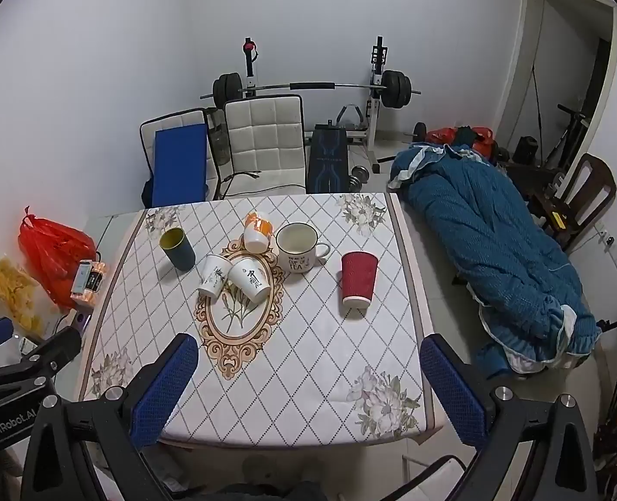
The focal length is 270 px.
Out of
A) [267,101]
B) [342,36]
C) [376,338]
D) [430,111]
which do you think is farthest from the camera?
[430,111]

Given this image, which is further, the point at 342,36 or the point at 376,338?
the point at 342,36

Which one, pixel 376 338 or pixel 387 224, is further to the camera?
pixel 387 224

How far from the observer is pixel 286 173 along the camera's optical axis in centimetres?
140.1

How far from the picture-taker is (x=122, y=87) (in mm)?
901

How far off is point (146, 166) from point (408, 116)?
2286 millimetres

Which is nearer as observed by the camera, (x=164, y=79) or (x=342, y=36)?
(x=164, y=79)

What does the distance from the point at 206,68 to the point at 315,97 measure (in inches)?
39.02

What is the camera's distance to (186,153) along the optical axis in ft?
3.858

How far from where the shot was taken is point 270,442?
1.338 feet

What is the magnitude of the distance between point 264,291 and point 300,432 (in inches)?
12.23

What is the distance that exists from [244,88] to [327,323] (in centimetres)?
194.8

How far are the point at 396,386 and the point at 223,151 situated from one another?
212.4 cm

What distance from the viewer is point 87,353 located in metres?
0.493

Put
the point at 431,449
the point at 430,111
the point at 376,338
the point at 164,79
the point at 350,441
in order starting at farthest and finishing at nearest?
the point at 430,111
the point at 164,79
the point at 431,449
the point at 376,338
the point at 350,441

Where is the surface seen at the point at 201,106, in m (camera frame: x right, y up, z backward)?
(-0.926, 1.264, -1.951)

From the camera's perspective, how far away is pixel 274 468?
0.837m

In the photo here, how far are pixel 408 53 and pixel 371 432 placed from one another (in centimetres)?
253.1

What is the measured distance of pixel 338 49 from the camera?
1718 mm

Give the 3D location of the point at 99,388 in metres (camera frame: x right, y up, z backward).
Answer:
(-0.520, -0.336, -0.440)

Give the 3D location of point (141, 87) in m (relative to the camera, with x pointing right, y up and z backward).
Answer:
(-0.922, 0.917, -1.061)

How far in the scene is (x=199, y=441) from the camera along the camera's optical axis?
406mm

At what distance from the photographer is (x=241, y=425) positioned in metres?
0.426
